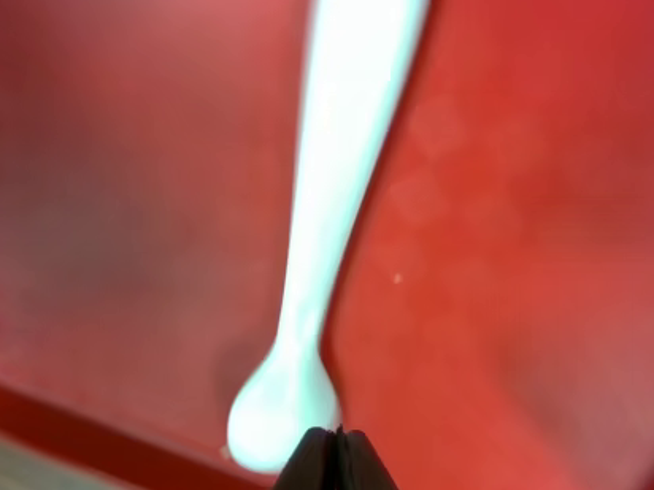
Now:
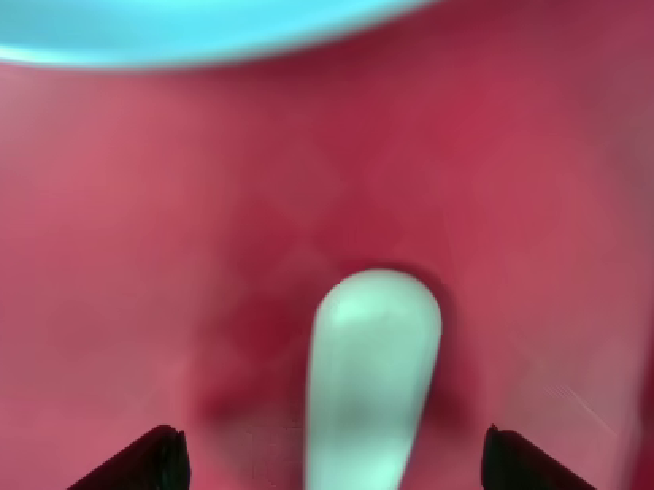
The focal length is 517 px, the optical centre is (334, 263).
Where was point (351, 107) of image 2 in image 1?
out of view
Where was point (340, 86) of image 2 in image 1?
out of view
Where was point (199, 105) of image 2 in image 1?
out of view
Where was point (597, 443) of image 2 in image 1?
out of view
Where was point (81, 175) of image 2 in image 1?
out of view
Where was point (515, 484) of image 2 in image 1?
on the gripper
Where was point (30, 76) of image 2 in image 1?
out of view
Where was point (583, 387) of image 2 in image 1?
out of view
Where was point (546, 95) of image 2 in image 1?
out of view
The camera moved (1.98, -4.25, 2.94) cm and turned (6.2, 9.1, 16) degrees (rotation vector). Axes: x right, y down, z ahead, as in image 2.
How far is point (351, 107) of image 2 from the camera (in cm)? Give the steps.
In image 1: out of view, so can't triangulate
Depth by eye ≈ 8.2 cm
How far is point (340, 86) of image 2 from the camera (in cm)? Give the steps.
In image 1: out of view, so can't triangulate
Depth by eye ≈ 8.1 cm
